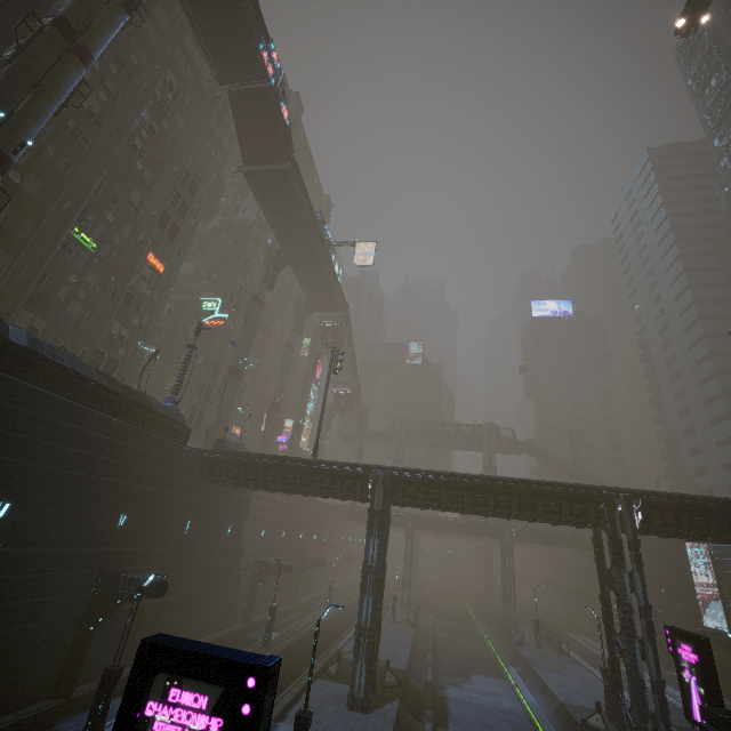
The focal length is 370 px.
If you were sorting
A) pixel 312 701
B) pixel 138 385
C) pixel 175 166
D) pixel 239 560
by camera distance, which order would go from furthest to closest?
pixel 175 166 → pixel 239 560 → pixel 138 385 → pixel 312 701

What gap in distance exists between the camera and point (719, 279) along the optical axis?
56.3 m

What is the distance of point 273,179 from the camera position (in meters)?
35.6

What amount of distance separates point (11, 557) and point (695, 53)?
97890mm

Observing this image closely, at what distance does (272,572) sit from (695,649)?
29.5 m

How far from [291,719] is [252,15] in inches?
1723

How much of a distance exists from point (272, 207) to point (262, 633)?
39574mm

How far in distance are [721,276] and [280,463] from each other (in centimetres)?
7145

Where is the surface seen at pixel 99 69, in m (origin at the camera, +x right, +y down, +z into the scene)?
(-20.06, -22.39, 27.61)

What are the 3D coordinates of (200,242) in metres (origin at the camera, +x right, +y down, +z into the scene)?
(-23.11, -17.20, 51.19)

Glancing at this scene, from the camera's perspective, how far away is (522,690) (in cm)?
2589

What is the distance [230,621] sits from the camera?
30.5 metres

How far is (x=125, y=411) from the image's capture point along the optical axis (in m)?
19.7

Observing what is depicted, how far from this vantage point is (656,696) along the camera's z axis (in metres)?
17.0

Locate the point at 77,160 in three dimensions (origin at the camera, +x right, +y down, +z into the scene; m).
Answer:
(-21.85, -15.53, 27.69)

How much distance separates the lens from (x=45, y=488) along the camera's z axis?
15633mm

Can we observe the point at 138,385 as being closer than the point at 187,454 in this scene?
No

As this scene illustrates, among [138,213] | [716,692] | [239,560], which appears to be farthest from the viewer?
[138,213]

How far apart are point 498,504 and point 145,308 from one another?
32.5 metres

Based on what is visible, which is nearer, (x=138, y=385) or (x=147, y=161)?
(x=138, y=385)

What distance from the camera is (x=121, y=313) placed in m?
30.3

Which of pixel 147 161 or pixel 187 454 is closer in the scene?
pixel 187 454

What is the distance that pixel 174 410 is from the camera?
24.2 metres
